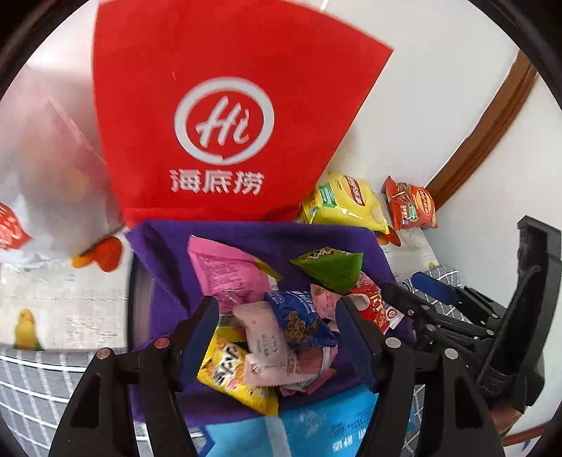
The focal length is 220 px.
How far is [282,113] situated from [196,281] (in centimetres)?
19.1

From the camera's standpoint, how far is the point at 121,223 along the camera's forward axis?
0.772 ft

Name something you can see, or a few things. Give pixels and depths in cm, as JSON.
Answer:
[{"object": "blue cookie packet", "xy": [299, 318], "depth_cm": 17.2}, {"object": "purple cloth", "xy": [246, 236], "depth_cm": 26.3}]

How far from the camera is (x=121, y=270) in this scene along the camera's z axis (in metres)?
0.21

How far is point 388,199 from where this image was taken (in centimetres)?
43.5

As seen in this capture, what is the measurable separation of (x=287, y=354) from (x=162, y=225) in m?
0.19

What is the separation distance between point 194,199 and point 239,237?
0.07 meters

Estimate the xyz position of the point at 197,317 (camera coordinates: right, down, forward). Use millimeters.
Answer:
(-37, 34, 93)

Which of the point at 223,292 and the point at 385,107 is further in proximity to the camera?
the point at 385,107

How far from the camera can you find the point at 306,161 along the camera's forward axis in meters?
0.21

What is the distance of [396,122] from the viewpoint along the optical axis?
0.31 m

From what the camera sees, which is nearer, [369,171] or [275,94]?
[275,94]

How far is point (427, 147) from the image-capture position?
369 millimetres

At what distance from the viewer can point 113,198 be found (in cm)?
20.9

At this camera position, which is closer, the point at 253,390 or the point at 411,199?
the point at 253,390

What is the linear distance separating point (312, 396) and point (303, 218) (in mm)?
233

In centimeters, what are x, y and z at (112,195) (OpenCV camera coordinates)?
(-20.3, -6.0, 20.7)

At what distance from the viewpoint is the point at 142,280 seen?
20.1 cm
